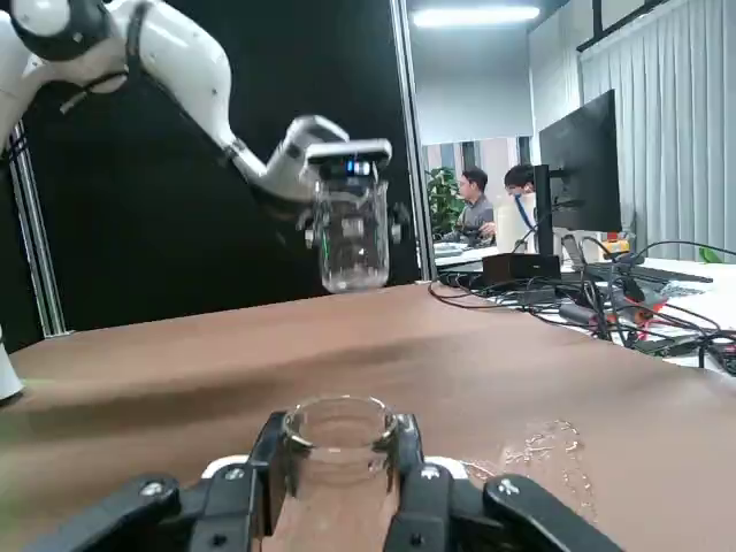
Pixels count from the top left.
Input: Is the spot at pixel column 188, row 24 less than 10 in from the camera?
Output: No.
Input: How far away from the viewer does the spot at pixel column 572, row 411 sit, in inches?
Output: It's roughly 18.4 in from the lens.
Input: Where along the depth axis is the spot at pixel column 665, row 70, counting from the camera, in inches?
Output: Close to 157.5 in.
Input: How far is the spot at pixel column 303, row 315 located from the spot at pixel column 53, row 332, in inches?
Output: roughly 30.3 in
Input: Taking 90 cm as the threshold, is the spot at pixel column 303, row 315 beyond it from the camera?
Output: Yes.
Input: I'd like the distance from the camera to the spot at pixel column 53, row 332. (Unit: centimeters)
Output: It's roughly 130.3 cm from the lens.
